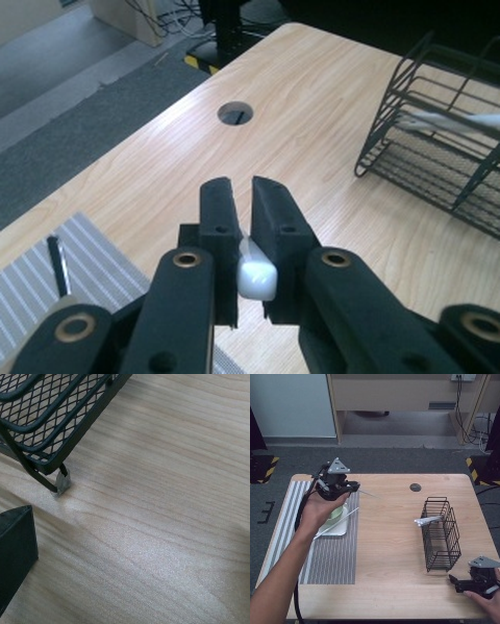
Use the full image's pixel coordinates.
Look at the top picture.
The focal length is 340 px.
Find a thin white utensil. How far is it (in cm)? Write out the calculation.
Position in the image: (257, 273)
Edges: (255, 299), (260, 247)
Apparent size = √((260 − 255)² + (299 − 247)²) = 52 px
True size ≈ 1.3 cm
Distance = focal length × true size / apparent size = 340 × 1.3 / 52 = 8.5 cm
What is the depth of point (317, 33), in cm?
57.2
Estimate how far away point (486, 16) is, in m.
1.003
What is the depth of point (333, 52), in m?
0.536
